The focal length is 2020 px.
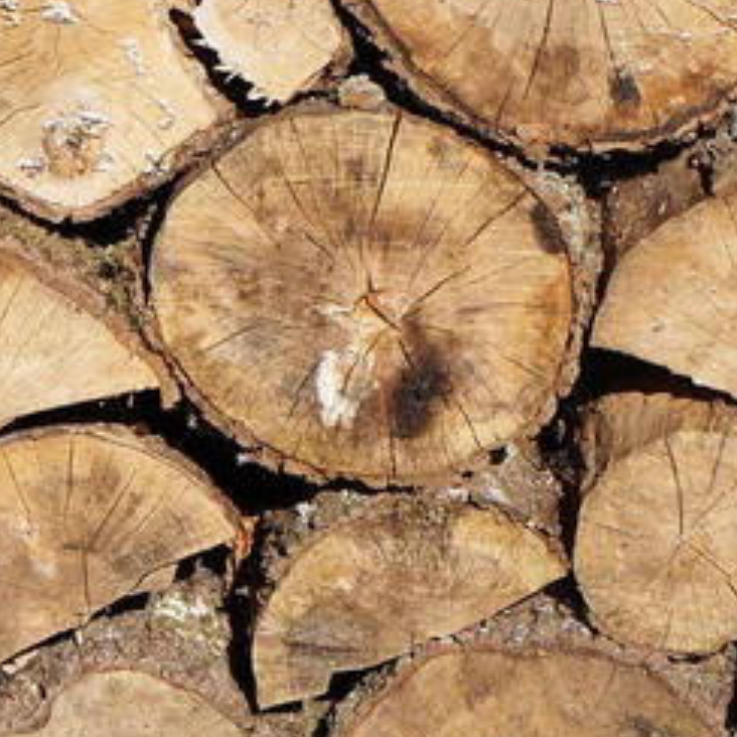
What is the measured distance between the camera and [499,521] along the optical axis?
3108 mm

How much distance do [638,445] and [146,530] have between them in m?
0.76

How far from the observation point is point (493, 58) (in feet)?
9.28

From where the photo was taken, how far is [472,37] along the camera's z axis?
111 inches

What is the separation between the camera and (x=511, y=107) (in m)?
2.85

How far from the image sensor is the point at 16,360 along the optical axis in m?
2.96

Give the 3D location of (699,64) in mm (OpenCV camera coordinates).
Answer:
(460, -423, 2847)

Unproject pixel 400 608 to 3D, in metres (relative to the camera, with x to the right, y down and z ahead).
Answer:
(0.05, 0.37, 3.16)

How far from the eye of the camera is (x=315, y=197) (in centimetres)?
289

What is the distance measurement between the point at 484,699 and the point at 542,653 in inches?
4.7

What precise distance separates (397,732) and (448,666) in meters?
0.14

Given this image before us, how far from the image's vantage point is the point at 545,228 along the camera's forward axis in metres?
2.93

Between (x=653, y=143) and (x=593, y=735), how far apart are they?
983 millimetres

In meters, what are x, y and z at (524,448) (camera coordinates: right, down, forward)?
(0.24, 0.12, 3.15)

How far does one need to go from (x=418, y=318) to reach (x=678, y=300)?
0.38m

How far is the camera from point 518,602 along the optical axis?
3209 mm

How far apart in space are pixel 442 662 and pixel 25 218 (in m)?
0.96

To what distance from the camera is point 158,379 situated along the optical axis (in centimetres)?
298
